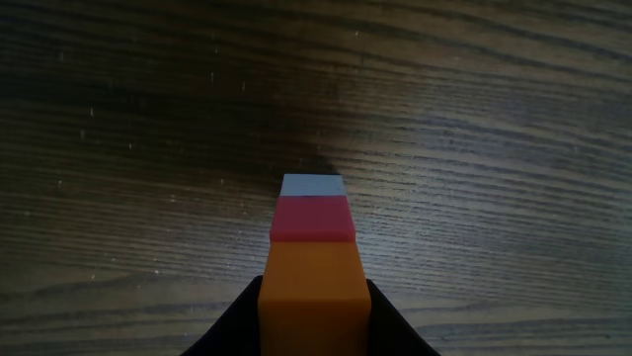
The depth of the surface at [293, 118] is 13.6 centimeters.
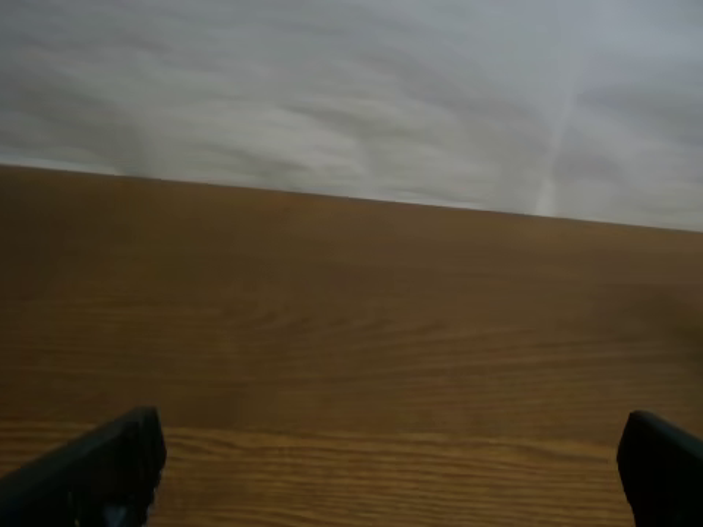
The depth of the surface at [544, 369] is 37.6 centimeters.
